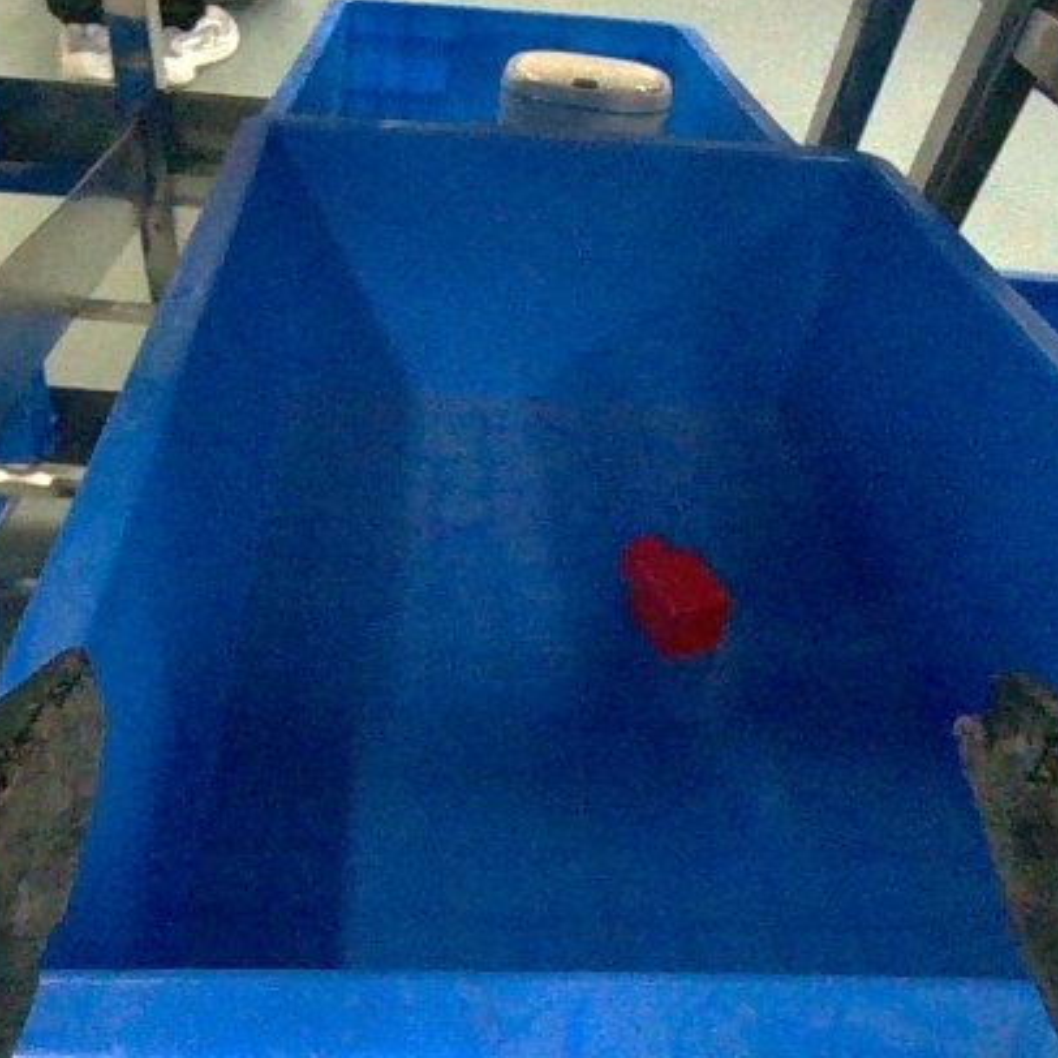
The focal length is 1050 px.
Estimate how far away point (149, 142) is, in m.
0.99
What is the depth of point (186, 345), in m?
0.37
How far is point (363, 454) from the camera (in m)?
0.61
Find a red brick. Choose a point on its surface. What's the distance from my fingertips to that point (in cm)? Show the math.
Where the fingertips would meet: pixel (534, 690), depth ~ 10.1 cm
Red brick: pixel (673, 598), depth ~ 48.5 cm
Ahead = object depth - fingertip depth = 48.5 - 10.1 = 38.4 cm
Right of the fingertips ~ 9.8 cm
Down from the fingertips ~ 4.4 cm
Total distance = sqrt(ahead**2 + right**2 + down**2) = sqrt(38.4**2 + 9.8**2 + 4.4**2) = 39.9 cm
